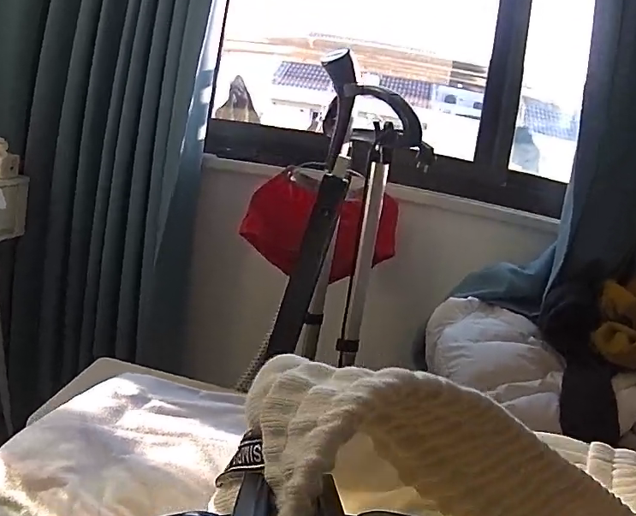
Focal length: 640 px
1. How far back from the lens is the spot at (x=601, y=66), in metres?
1.38 metres.
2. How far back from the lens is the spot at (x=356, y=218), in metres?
1.46 metres.
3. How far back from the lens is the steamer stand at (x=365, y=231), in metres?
1.37 metres.
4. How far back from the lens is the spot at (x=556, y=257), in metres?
1.42 metres.
